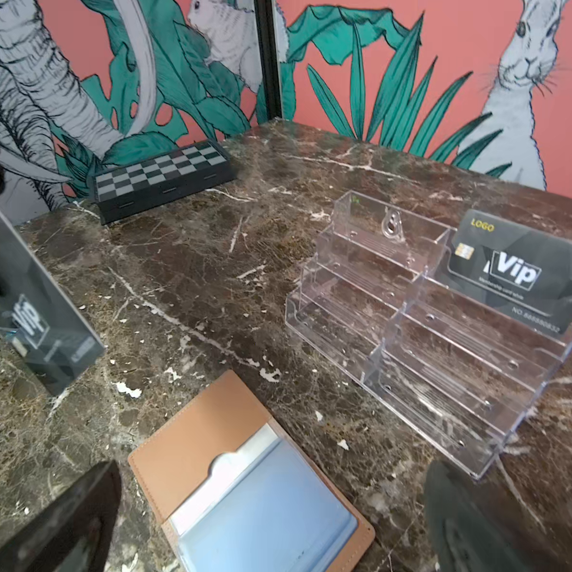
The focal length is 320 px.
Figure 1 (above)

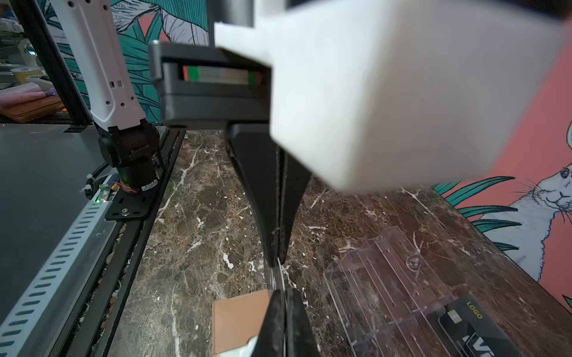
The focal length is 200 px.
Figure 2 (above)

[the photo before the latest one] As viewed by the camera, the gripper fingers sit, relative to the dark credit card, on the left.
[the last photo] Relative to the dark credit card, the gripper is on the left.
